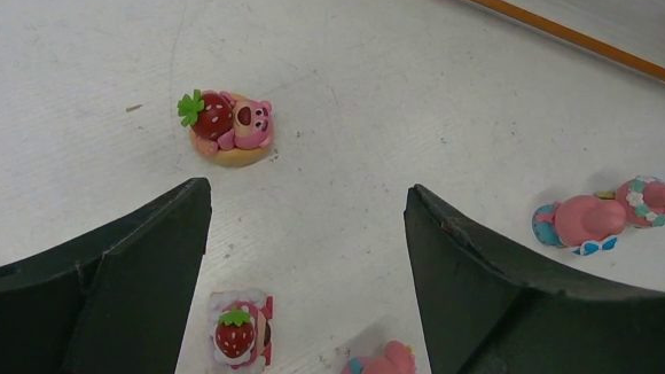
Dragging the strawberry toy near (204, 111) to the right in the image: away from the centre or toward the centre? toward the centre
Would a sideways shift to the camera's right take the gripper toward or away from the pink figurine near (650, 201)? toward
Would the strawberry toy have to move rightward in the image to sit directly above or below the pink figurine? yes
